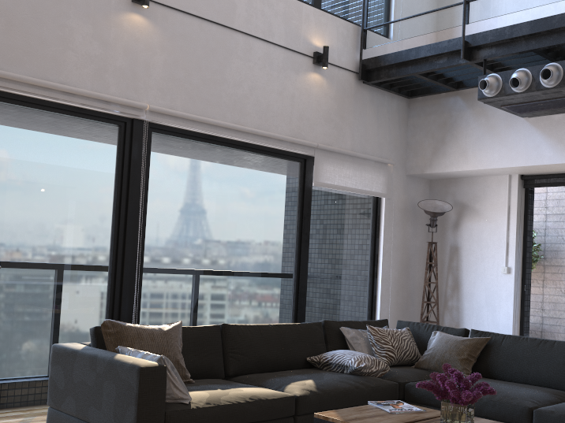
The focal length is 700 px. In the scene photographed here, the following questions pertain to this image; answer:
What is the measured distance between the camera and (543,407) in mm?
4025

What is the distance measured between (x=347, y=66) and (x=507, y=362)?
9.55 ft

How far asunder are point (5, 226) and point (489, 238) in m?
4.17

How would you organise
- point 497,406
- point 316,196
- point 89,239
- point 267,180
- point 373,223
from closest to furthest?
point 497,406 < point 89,239 < point 267,180 < point 316,196 < point 373,223

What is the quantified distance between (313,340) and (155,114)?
1.98 meters

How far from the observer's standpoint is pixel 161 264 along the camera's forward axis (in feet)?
16.5

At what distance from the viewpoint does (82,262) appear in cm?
463

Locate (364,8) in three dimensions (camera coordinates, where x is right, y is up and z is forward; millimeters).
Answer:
(746, 1836, 6334)

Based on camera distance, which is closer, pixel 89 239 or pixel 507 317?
pixel 89 239

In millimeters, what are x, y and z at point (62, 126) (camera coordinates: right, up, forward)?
(-1391, 539, 4563)

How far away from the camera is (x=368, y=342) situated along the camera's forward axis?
17.4 ft

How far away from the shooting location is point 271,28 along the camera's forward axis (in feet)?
18.5

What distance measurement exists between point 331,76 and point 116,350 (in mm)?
3217

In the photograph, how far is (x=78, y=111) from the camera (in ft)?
15.1

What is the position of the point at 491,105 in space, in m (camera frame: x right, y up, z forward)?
(1.67, 0.85, 5.52)

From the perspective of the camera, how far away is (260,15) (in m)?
5.56

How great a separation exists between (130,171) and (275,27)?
1.77m

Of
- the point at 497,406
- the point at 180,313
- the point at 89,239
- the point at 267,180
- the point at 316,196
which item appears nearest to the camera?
the point at 497,406

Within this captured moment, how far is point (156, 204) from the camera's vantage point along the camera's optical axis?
16.4ft

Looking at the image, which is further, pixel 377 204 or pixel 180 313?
pixel 377 204

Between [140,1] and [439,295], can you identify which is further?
[439,295]

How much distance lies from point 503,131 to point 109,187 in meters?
3.34

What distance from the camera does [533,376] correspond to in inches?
185
